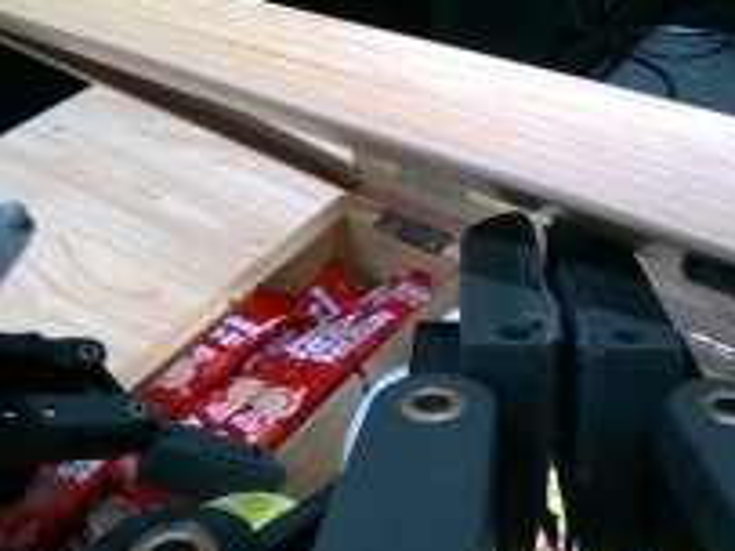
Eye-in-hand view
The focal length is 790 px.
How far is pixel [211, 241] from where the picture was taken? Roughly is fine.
It's about 49 cm away.
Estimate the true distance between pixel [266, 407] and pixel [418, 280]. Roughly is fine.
Roughly 10 cm.
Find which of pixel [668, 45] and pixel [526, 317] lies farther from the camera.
It's pixel [668, 45].
